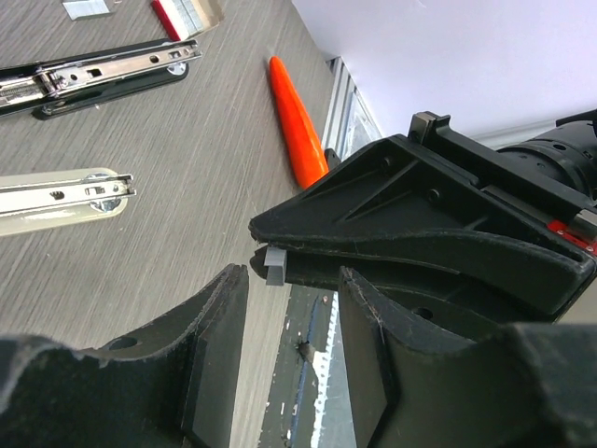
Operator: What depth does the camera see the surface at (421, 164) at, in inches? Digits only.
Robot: 6.3
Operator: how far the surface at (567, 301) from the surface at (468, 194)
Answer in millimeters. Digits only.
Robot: 51
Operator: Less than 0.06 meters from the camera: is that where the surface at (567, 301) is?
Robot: No
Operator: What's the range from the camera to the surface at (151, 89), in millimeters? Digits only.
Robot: 310
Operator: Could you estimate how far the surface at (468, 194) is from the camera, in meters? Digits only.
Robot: 0.147
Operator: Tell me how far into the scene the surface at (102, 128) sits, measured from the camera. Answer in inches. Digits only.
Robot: 10.6
